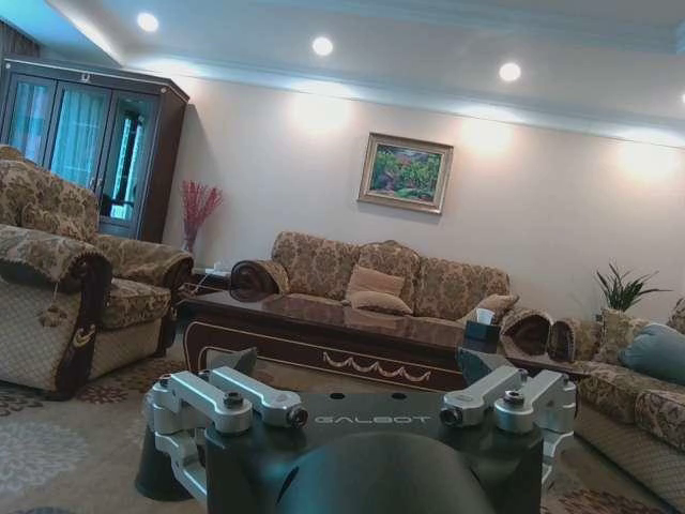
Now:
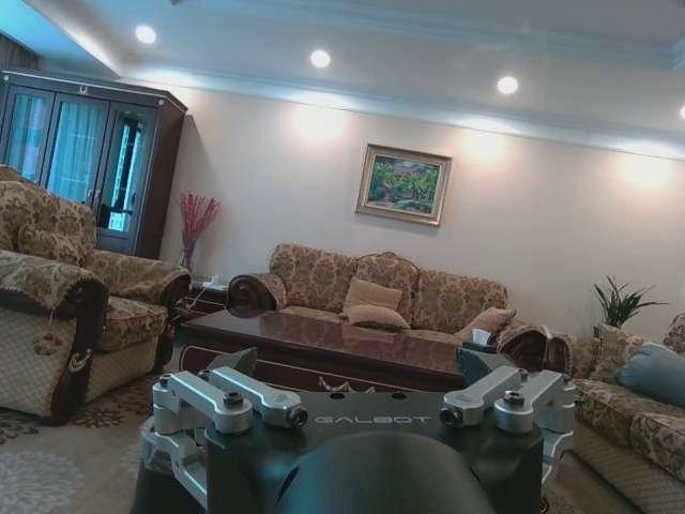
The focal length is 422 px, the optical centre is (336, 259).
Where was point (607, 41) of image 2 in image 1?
[610, 25]
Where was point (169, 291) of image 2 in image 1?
[172, 274]
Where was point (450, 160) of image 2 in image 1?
[451, 148]
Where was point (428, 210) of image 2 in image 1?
[430, 198]
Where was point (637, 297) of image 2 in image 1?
[639, 284]
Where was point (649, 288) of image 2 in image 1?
[651, 275]
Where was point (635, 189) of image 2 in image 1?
[637, 177]
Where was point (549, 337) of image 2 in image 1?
[552, 321]
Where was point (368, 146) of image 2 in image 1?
[370, 134]
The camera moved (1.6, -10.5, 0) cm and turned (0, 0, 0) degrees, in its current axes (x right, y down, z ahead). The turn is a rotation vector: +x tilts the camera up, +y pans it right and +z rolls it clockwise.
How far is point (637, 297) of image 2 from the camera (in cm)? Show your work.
Match in image 1: (639, 284)
Lens distortion: small
Without the rotation = (639, 284) rotated by (0, 0, 0) degrees = (639, 284)
Shift in y = 284 - 297 = -13 px
Pixels from centre = 284 - 259 = 25 px
Depth = (focal length * move down - pixels from centre * move ahead) / shift = (422 * (-10.5) - 25 * 0) / (-13) = (-4431 - 0) / (-13) = -4431 / (-13) = 340.8 cm
